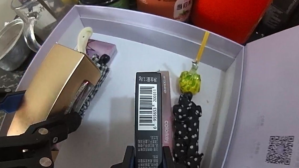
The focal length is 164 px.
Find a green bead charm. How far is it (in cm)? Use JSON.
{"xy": [190, 82], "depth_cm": 16.5}
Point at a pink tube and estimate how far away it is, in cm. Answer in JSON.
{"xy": [166, 112], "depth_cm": 16.9}
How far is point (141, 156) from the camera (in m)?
0.100
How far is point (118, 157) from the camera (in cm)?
16.9
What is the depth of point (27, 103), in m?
0.113
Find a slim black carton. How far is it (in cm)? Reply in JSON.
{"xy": [147, 126], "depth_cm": 10.5}
